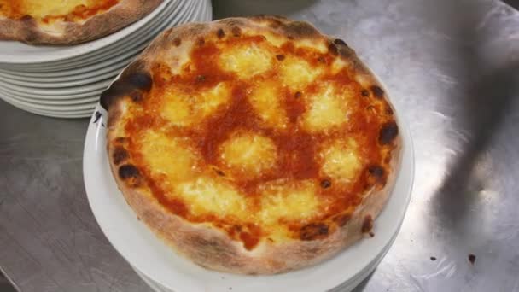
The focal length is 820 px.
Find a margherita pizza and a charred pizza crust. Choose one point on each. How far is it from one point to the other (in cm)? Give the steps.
Margherita pizza: at (252, 144), depth ≈ 84.2 cm
Charred pizza crust: at (216, 239), depth ≈ 75.6 cm
Gap in the image plane ≈ 9.3 cm
Depth gap = 84.2 − 75.6 = 8.6 cm
Total distance = √(gap in the image plane² + depth gap²) = √(9.3² + 8.6²) = 12.7 cm
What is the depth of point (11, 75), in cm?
94.4
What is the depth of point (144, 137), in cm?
83.6
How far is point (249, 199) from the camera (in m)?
0.800
